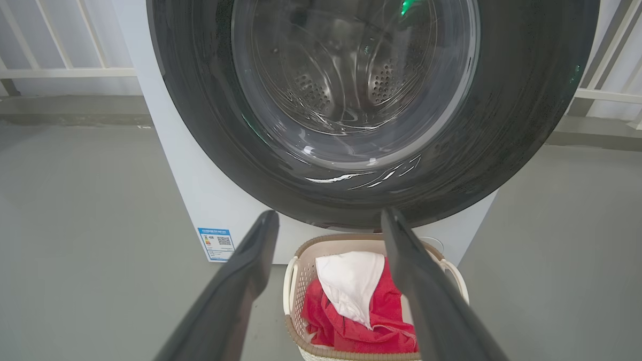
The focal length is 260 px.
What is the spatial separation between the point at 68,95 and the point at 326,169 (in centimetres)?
147.7

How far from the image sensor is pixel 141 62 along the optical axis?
36.6 cm

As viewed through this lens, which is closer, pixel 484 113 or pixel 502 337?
pixel 484 113

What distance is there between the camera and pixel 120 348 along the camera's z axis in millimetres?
481

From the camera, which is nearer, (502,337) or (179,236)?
(502,337)

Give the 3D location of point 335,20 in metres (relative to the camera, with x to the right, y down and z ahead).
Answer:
(0.020, -0.219, 0.348)

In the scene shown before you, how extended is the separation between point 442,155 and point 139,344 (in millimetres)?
630

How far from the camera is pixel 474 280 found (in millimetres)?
595

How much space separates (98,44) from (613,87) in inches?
90.24

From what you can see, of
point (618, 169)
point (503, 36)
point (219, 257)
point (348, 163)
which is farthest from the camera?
point (618, 169)

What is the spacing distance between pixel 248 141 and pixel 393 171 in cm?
22.8

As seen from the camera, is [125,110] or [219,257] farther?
[125,110]

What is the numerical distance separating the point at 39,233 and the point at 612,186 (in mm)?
1871

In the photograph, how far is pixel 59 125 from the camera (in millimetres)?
1202

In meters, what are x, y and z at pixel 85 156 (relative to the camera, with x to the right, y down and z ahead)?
(-0.923, -0.095, 1.017)

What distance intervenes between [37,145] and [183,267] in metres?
1.055

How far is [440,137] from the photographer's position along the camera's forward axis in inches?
14.61

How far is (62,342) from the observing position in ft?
1.594

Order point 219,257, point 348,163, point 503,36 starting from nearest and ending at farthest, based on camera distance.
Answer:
point 503,36 < point 348,163 < point 219,257

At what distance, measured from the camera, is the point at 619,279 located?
584mm

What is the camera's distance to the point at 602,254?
0.646 m

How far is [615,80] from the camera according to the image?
3.638 ft

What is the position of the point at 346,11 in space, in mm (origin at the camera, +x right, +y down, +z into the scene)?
(34, -227, 341)
